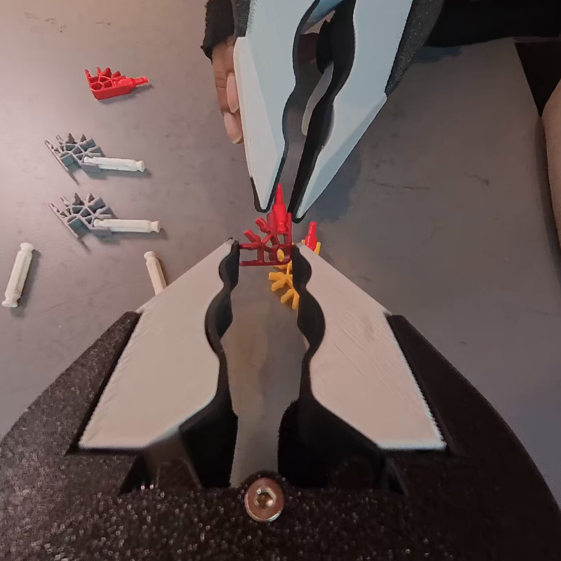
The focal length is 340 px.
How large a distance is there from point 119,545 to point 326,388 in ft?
0.148

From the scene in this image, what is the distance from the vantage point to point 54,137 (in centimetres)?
20.5

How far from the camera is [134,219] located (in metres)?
0.186

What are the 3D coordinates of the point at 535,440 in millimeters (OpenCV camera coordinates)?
(112, 70, 153)

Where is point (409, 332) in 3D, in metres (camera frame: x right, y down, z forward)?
(0.034, 0.014, 0.091)

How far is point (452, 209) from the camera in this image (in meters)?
0.203

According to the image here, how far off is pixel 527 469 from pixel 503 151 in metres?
0.223

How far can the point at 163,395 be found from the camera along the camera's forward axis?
72 mm

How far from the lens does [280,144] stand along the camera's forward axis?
0.460 ft

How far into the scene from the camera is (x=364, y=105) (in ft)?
0.480

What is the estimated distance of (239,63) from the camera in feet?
0.435

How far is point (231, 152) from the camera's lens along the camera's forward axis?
0.210 m
